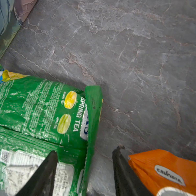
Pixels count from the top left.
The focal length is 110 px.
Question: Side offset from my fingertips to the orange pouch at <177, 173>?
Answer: That's 83 mm to the right.

